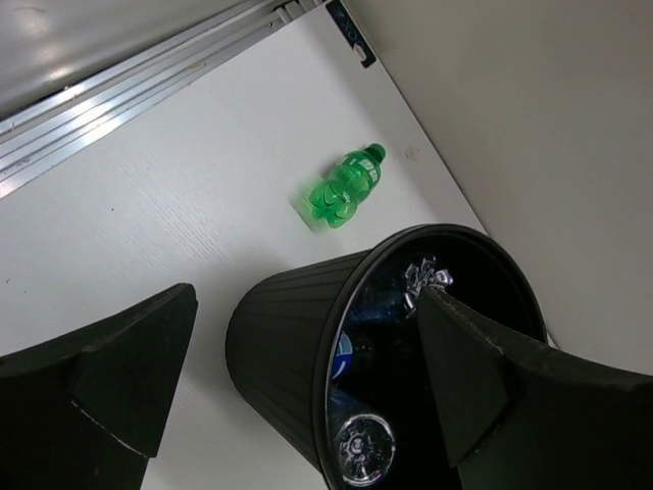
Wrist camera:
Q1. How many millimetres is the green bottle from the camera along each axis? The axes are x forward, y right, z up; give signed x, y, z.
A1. [509, 23, 64]

